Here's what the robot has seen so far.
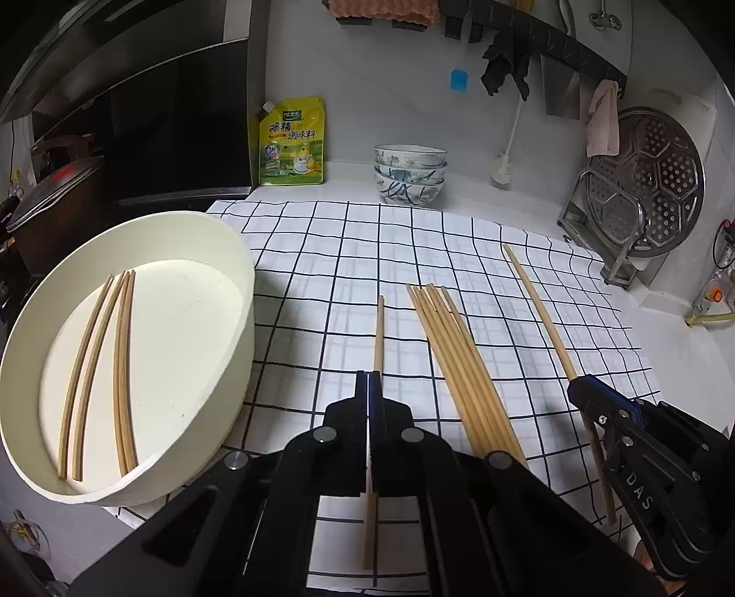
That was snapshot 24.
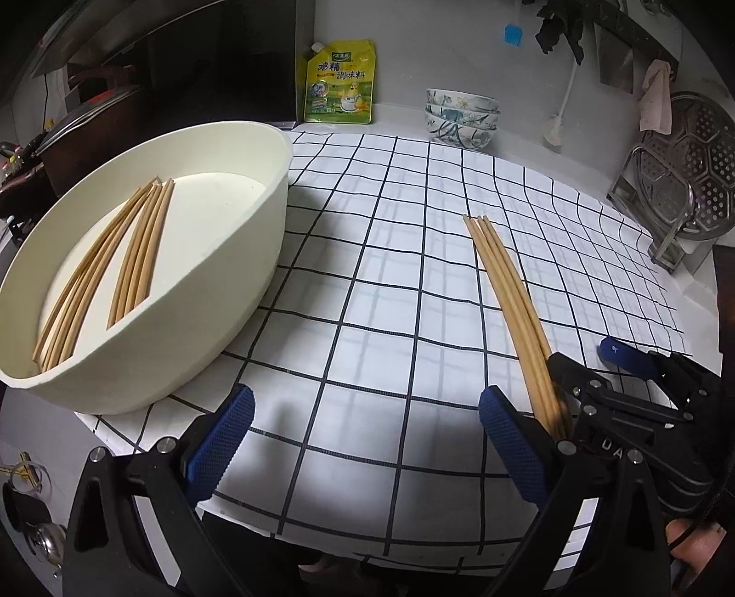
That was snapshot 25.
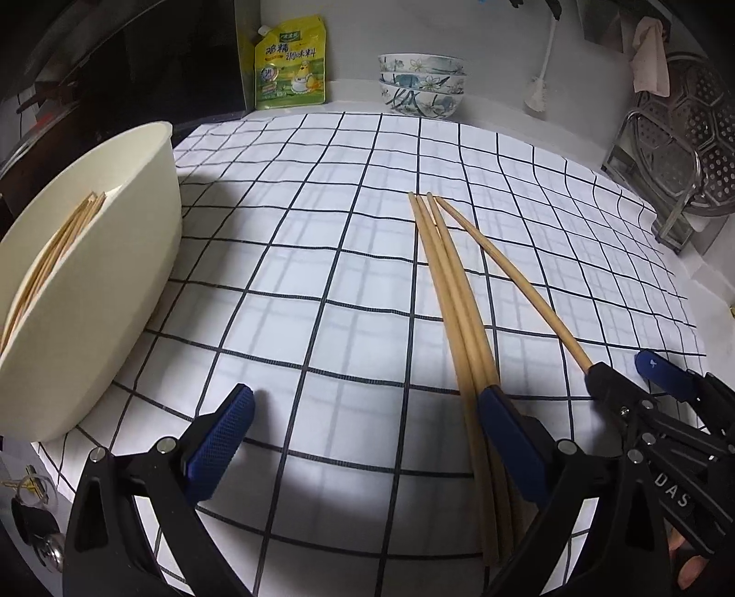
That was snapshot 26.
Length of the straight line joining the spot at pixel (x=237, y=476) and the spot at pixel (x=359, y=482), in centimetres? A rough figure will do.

5

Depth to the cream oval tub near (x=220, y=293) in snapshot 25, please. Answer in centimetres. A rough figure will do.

11

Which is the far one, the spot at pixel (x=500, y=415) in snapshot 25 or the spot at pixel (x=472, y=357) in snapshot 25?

spot at pixel (x=472, y=357) in snapshot 25

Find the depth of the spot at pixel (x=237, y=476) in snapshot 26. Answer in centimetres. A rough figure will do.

9

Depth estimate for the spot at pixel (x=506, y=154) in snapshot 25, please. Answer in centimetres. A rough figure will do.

43

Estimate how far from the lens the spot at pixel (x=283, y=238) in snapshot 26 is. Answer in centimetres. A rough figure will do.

18

